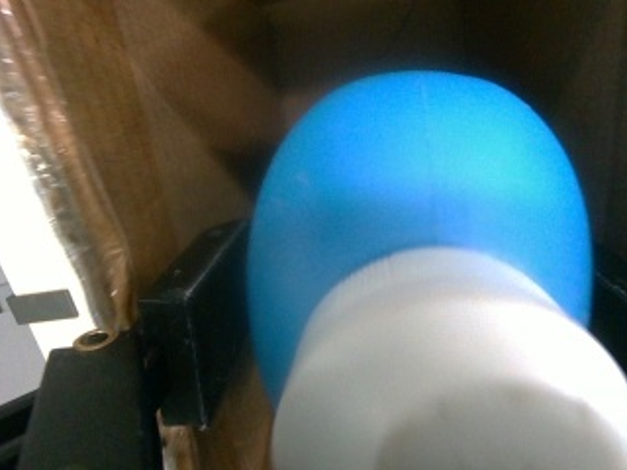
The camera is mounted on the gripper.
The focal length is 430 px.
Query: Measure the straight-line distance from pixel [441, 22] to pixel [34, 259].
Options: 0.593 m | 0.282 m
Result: 0.282 m
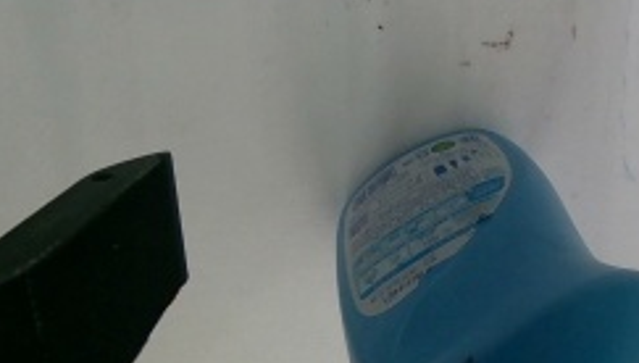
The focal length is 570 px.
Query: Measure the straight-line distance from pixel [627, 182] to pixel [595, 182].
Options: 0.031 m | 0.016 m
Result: 0.016 m
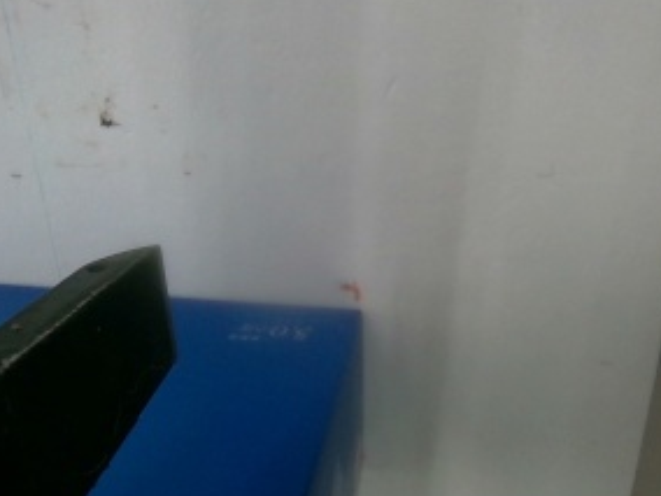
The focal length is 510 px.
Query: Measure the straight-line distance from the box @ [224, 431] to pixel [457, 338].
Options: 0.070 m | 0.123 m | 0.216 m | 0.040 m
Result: 0.123 m
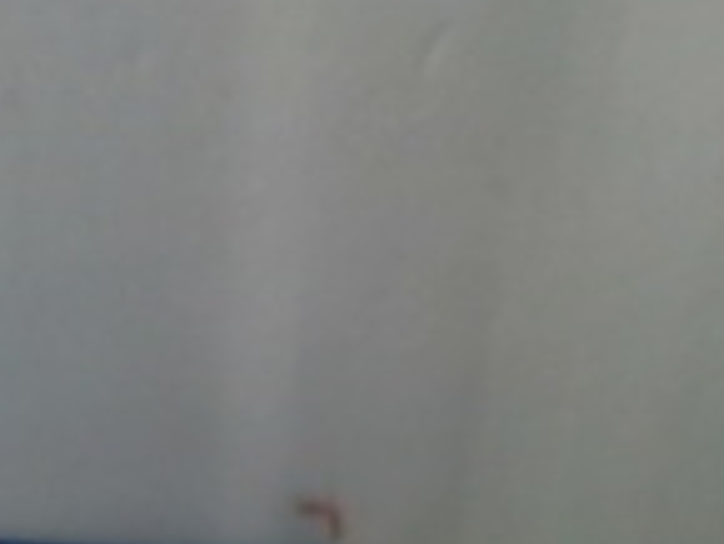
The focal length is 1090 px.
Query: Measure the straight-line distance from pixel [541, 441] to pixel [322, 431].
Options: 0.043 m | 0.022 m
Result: 0.043 m
